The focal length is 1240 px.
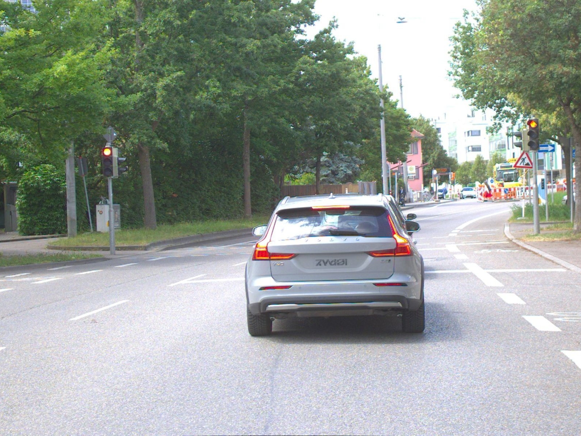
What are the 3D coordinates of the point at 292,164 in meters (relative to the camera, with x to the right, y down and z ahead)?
(0.10, -2.93, 68.91)

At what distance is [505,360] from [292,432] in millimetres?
3783

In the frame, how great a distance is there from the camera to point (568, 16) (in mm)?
29729

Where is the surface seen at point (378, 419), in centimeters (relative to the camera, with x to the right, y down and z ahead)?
(60, 136, 848)

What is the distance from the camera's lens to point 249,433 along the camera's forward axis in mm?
7954

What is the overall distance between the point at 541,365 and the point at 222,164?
5168cm

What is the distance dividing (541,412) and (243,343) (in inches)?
183

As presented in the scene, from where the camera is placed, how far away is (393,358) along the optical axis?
37.4ft

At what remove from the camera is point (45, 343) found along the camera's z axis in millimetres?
13711

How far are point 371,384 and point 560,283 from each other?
1021 cm

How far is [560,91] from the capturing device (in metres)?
34.2

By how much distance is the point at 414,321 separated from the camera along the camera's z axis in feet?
41.9

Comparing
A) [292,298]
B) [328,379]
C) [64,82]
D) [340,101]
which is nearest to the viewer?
[328,379]

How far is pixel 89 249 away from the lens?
40.4 m

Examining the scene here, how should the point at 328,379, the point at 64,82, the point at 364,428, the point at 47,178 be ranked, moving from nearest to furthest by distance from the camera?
the point at 364,428 < the point at 328,379 < the point at 64,82 < the point at 47,178

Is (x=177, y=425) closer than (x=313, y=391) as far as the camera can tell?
Yes

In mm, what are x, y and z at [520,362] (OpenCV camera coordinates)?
(2055, 1277, 11124)

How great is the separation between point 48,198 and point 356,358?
135 ft

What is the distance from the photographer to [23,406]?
9.33m

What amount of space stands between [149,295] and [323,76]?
34.0 metres

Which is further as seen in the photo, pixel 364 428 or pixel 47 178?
pixel 47 178

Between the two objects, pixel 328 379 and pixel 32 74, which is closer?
pixel 328 379

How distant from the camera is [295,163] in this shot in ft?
244
